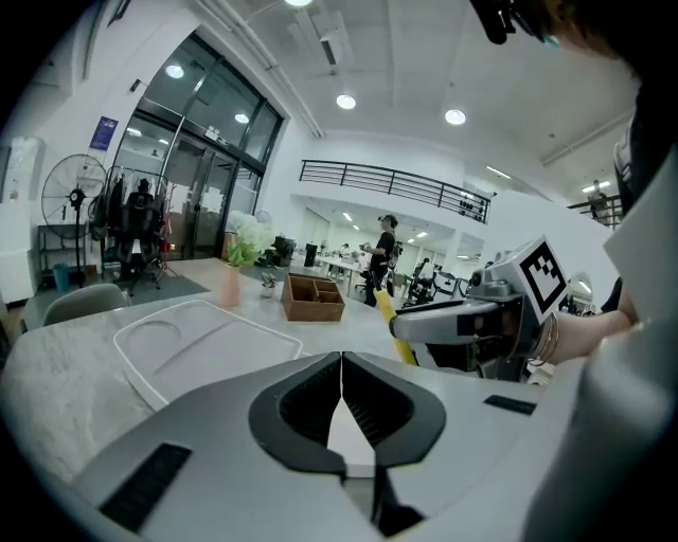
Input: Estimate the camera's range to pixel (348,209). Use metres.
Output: 5.17 m
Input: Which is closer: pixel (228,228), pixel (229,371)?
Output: pixel (229,371)
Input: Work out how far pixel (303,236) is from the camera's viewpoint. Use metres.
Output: 6.59 m
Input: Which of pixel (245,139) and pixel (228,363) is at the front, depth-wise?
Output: pixel (228,363)
